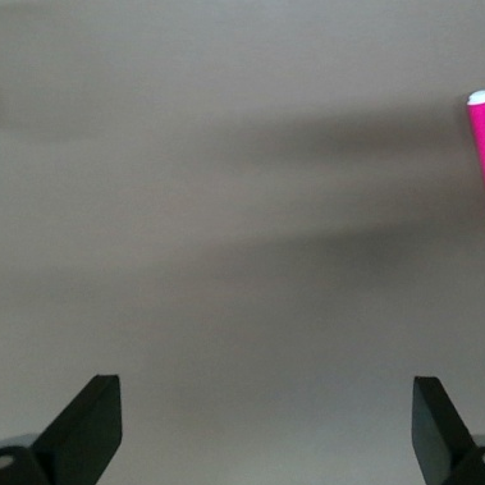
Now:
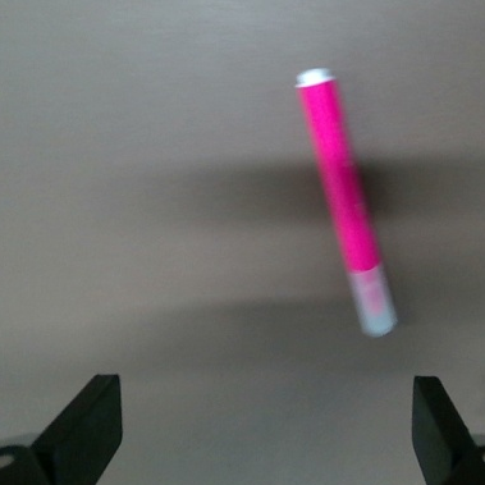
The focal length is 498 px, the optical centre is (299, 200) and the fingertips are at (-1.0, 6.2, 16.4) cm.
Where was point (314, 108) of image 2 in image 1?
[480, 123]
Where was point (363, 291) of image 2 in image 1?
out of view
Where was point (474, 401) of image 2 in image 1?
out of view
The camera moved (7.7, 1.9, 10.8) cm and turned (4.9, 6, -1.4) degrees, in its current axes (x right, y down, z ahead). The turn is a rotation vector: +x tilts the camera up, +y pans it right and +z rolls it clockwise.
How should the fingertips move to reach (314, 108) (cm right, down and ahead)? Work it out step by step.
Same point in image 1: (480, 123)
Lens distortion: small
Without the rotation = (480, 123) rotated by (-4.9, -6, 1.4) degrees = (423, 172)
Parallax in x = 423 - 314 = 109 px
Pixels from centre = 423 - 299 = 124 px
Depth = (focal length * move right - pixels from centre * move ahead) / parallax = (498 * 7.7 - 124 * 10.8) / 109 = (3834.6 - 1339.2) / 109 = 2495.4 / 109 = 22.9 cm
Right of the camera = (x - centre x) * depth / focal length = (314 - 299) * 22.9 / 498 = 0.7 cm
Down from the camera = (y - centre y) * depth / focal length = (108 - 200) * 22.9 / 498 = -4.2 cm
Offset = (right, down, depth) - fingertips = (0.7, -4.2, 22.9) - (-1.0, 6.2, 16.4) = (1.7, -10.4, 6.5) cm
Between the fingers? no
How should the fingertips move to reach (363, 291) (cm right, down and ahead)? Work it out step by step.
Same point in image 1: out of view, so can't triangulate
Estimated depth ≈ 24.7 cm
Right of the camera = (x - centre x) * depth / focal length = (363 - 299) * 24.7 / 498 = 3.2 cm
Down from the camera = (y - centre y) * depth / focal length = (291 - 200) * 24.7 / 498 = 4.5 cm
Offset = (right, down, depth) - fingertips = (3.2, 4.5, 24.7) - (-1.0, 6.2, 16.4) = (4.2, -1.7, 8.3) cm
Between the fingers? no
